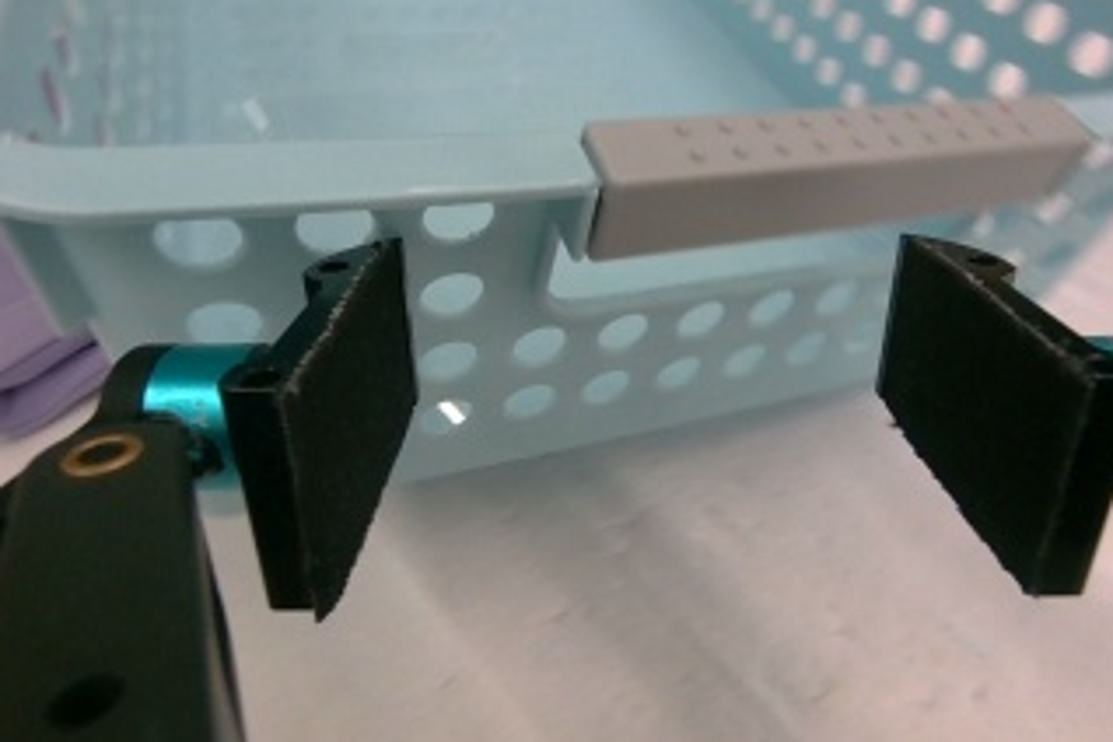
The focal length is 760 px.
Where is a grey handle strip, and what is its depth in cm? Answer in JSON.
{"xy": [715, 180], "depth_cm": 9.7}
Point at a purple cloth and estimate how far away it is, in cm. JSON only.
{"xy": [19, 372], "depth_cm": 23.6}
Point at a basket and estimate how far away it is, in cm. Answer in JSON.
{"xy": [673, 134], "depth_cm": 10.2}
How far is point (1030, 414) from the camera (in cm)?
7.8
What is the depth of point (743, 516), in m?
0.181
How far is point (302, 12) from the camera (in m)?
0.301
